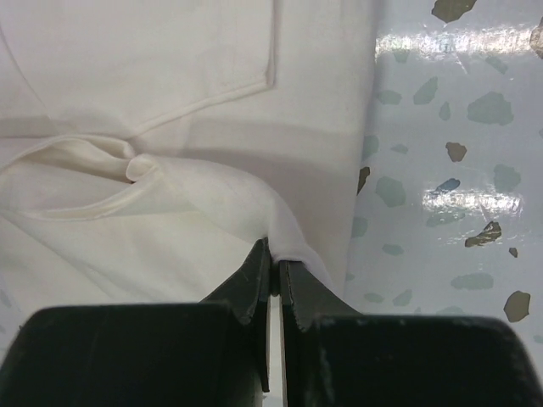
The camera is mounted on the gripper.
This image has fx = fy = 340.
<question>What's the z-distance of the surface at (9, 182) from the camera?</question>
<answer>20 cm.</answer>
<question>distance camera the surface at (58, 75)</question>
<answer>21 cm.</answer>
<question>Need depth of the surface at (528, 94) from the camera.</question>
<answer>15 cm.</answer>
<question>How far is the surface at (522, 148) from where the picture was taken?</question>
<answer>16 cm.</answer>
